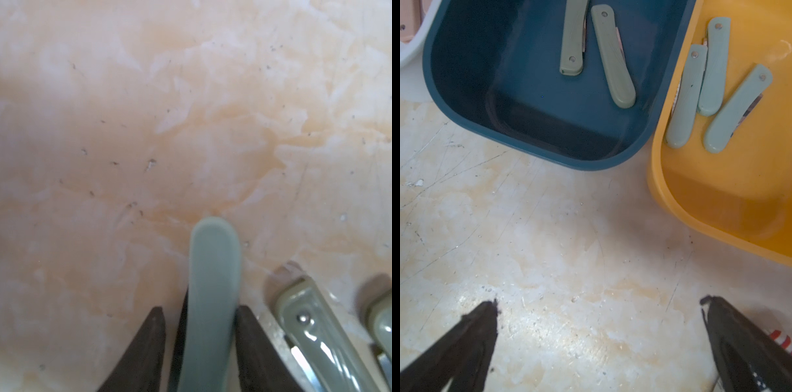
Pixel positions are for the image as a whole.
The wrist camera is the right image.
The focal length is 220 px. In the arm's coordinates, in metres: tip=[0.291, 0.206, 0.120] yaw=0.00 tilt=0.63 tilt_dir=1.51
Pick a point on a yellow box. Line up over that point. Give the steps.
Yellow box: pixel (655, 180)
Going straight down, the gripper lands at: (594, 273)
Gap right in the image ~ 0.039 m
Gap up in the image ~ 0.068 m
Image right, in the arm's axes = (cos(yaw), sin(yaw)) = (cos(0.00), sin(0.00)) = (1.000, 0.000)
Image up, in the arm's axes = (-sin(yaw), cos(yaw)) = (0.000, 1.000)
Move = gap right * image right + gap up * image up = 0.039 * (1.000, 0.000) + 0.068 * (0.000, 1.000) = (0.039, 0.068) m
Target = tip + move = (0.291, 0.206) + (0.039, 0.068) = (0.330, 0.274) m
Distance to move = sqrt(0.039**2 + 0.068**2) = 0.078 m
Lined up before the move (within 0.02 m)? 0.078 >= 0.02, so no
